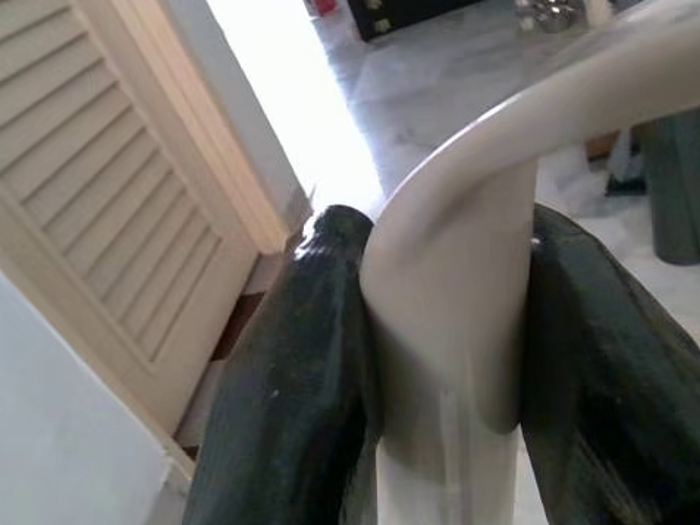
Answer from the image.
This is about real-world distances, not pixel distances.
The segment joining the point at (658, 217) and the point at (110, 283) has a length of 100.9 centimeters.
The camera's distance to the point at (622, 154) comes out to 101.7 centimeters.
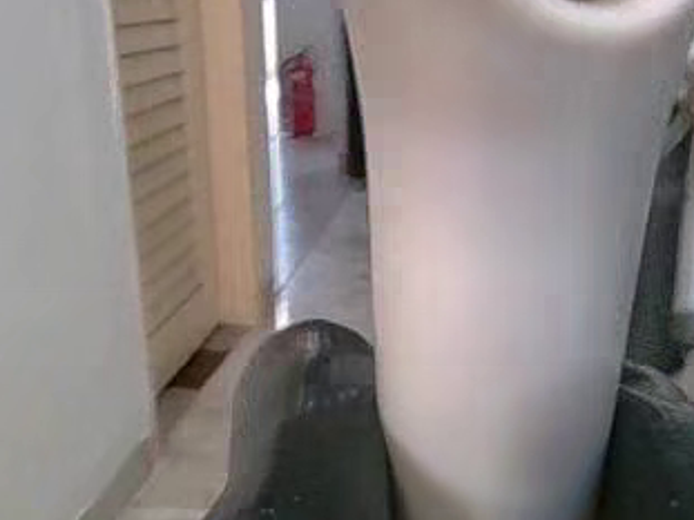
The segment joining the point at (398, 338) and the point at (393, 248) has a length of 0.8 centimeters.
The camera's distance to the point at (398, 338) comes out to 7.3 centimeters.
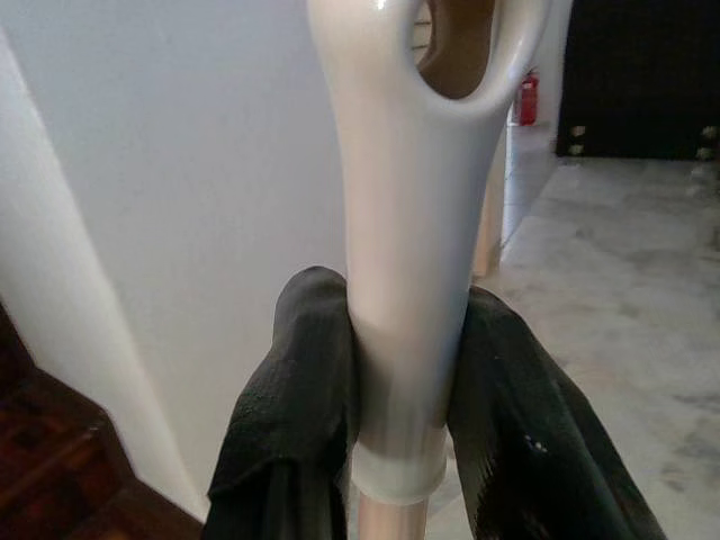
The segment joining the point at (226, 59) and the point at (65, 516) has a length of 79.4 centimeters.
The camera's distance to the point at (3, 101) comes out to 37.6 centimeters.
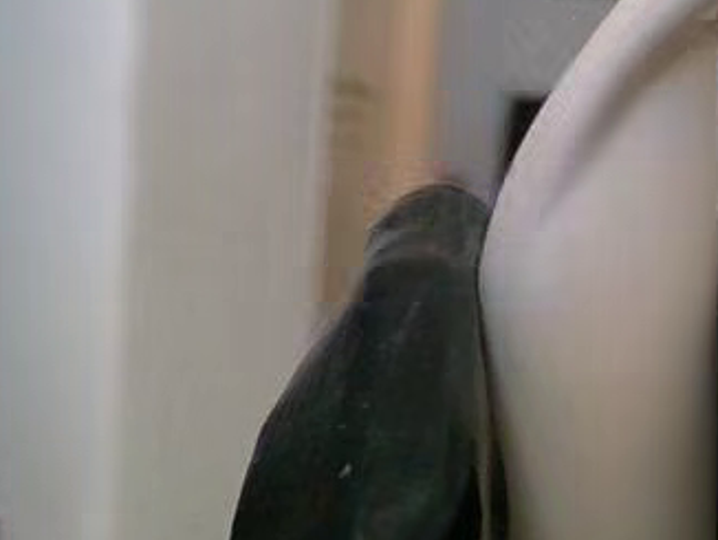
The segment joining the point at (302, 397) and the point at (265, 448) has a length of 0.4 centimeters.
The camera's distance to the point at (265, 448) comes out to 6.3 centimeters.
